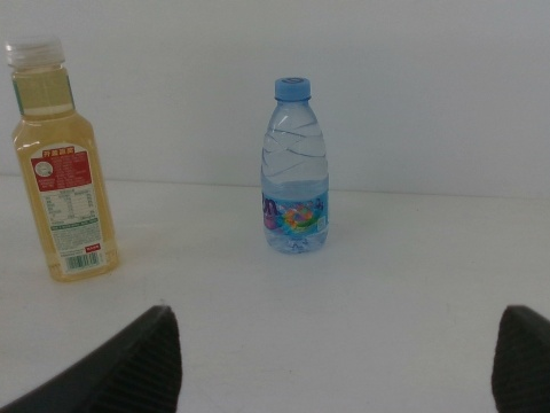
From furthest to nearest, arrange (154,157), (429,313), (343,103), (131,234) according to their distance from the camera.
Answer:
(154,157) → (343,103) → (131,234) → (429,313)

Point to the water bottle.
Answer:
(296, 172)

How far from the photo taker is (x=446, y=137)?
1.933ft

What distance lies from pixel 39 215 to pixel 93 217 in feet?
0.135

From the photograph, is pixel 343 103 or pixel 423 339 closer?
pixel 423 339

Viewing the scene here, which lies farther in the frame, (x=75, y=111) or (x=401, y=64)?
(x=401, y=64)

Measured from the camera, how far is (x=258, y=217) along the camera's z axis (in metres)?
0.587

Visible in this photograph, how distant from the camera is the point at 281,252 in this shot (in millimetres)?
512

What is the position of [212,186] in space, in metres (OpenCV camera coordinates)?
(-0.079, -0.026, 0.668)

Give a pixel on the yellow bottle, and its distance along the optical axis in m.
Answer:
(62, 172), 0.433 m

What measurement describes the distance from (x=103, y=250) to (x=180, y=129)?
22.5 centimetres

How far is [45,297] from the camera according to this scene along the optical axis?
0.458 metres

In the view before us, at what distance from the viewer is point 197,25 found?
1.932 ft

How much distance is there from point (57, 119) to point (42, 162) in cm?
3.5

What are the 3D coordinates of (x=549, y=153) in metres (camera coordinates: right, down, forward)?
(0.312, -0.061, 0.573)

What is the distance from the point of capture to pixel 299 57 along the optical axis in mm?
582

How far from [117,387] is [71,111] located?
38.6 centimetres

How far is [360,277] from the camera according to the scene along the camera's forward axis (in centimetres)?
47.0

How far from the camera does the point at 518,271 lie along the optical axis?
47.0cm
